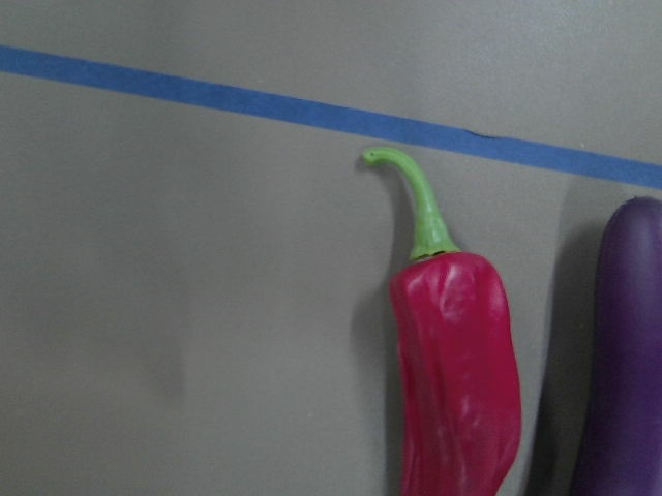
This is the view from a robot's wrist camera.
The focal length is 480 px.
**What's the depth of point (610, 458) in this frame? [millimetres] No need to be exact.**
175 mm

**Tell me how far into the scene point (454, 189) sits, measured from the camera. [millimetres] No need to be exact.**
197 mm

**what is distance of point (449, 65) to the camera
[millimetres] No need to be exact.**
196 mm

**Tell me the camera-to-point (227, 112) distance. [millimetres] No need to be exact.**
192 mm

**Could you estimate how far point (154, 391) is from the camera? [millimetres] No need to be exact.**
194 mm

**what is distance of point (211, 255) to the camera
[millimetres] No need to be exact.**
194 mm

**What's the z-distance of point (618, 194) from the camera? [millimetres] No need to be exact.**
200 mm

